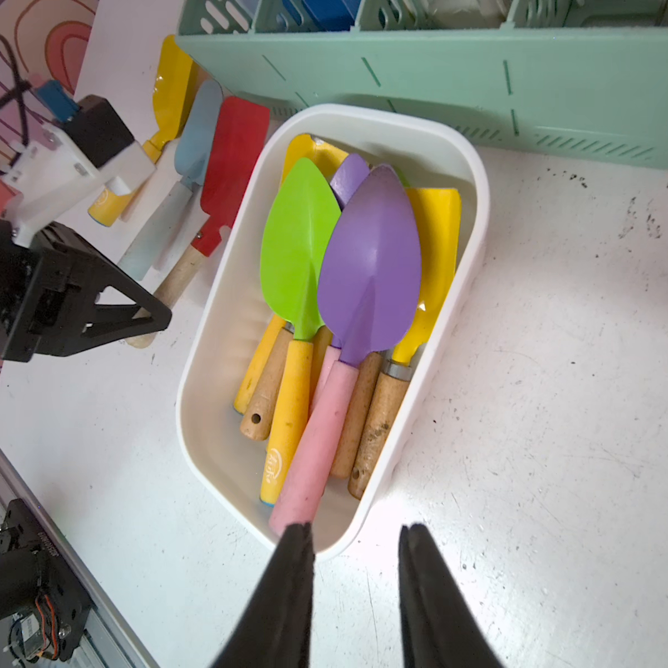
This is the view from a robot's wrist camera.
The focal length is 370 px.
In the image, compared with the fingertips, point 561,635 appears lower.
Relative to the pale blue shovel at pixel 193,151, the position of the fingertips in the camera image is lower.
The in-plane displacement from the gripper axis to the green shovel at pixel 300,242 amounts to 4.4cm to the left and 2.5cm up.
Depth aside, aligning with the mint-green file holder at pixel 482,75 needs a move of 6.0cm to the right and 11.2cm up.
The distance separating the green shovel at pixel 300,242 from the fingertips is 19.9cm.
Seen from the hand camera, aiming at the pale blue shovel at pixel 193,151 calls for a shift up.
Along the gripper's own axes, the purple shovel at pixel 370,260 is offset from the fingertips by 0.3cm to the right, 2.3cm up and 16.1cm forward.
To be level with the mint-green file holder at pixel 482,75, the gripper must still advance 16.4cm.
